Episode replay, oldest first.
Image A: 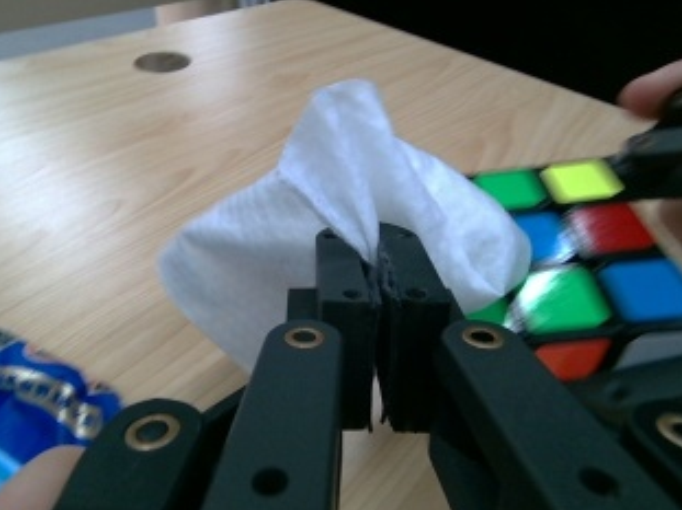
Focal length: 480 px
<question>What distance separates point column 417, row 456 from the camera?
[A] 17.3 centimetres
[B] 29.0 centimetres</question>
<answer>A</answer>
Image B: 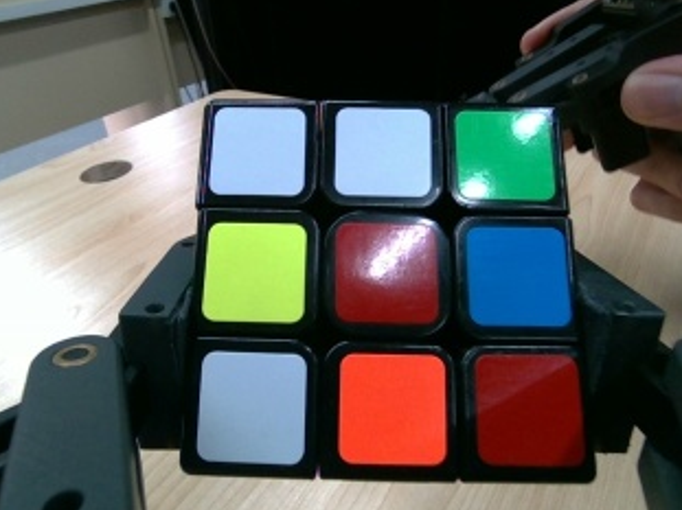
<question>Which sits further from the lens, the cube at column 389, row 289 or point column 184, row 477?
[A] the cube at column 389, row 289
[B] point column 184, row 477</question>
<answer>B</answer>
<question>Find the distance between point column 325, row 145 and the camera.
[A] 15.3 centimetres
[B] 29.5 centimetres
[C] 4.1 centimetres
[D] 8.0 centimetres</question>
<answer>D</answer>
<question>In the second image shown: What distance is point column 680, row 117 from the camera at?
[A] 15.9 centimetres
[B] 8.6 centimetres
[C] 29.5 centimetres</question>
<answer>A</answer>
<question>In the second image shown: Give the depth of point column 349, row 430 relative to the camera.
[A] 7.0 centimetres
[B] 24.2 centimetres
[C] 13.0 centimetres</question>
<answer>A</answer>
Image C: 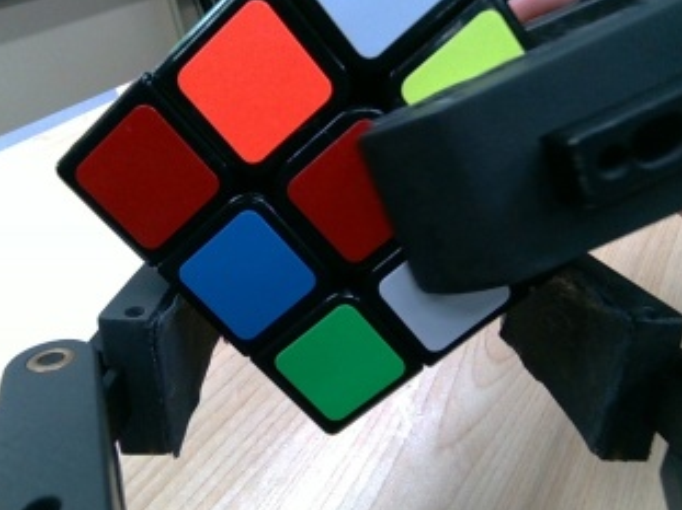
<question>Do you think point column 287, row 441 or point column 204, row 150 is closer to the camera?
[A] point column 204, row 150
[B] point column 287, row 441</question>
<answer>A</answer>
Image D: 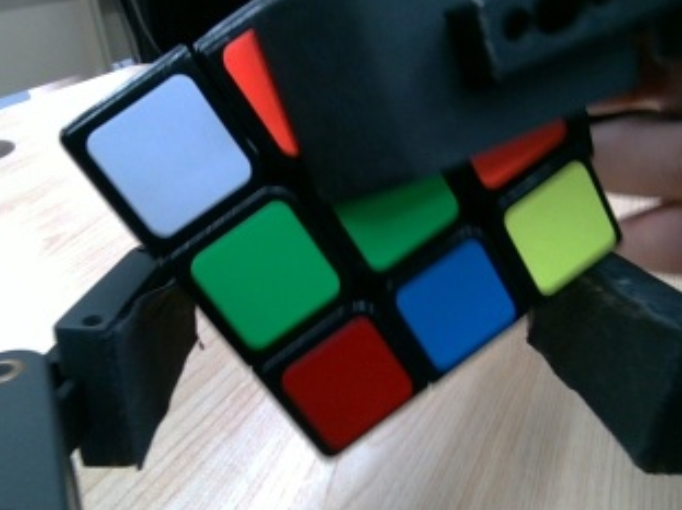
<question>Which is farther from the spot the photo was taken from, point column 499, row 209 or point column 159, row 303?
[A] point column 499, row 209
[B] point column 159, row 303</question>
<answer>B</answer>
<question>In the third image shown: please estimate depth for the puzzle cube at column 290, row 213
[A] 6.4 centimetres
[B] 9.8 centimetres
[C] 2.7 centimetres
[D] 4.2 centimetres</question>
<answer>A</answer>
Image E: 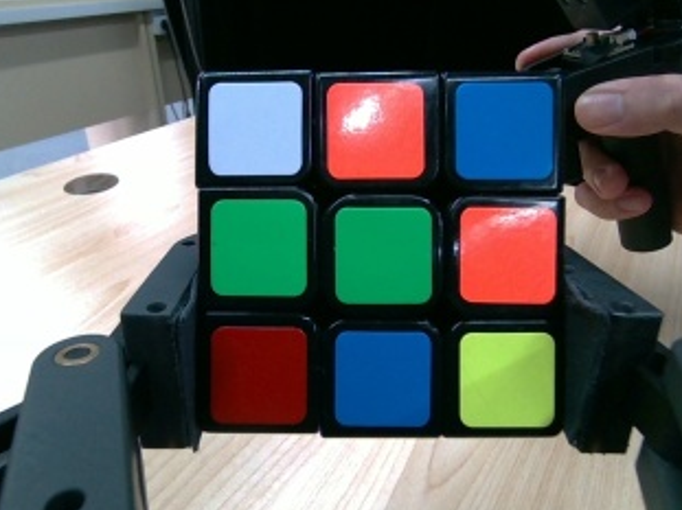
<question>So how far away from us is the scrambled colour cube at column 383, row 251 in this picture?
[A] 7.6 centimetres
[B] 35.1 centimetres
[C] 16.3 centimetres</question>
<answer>A</answer>
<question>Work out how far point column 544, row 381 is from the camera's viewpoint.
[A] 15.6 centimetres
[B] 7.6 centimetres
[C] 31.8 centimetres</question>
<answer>B</answer>
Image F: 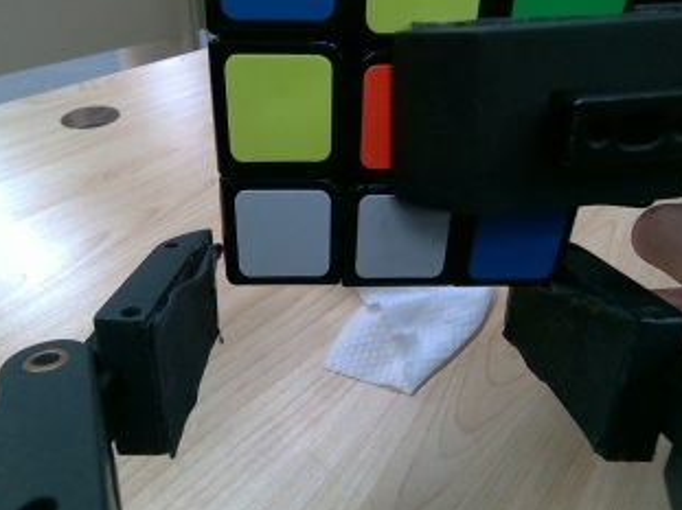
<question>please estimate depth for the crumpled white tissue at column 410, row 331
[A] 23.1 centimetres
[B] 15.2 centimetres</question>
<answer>A</answer>
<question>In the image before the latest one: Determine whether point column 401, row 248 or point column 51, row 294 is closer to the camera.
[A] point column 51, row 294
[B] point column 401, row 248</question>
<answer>B</answer>
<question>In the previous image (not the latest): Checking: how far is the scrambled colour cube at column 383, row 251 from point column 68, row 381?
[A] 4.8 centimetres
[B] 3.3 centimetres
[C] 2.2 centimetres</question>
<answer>A</answer>
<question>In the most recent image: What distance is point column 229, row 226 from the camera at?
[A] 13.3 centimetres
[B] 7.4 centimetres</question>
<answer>B</answer>
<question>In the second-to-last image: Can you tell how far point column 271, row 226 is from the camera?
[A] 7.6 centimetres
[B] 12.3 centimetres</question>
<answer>A</answer>
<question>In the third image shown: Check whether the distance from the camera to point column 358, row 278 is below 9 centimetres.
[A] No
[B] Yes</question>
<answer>B</answer>
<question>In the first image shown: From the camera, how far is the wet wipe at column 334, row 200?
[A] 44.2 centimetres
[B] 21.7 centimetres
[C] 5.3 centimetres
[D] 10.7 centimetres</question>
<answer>D</answer>
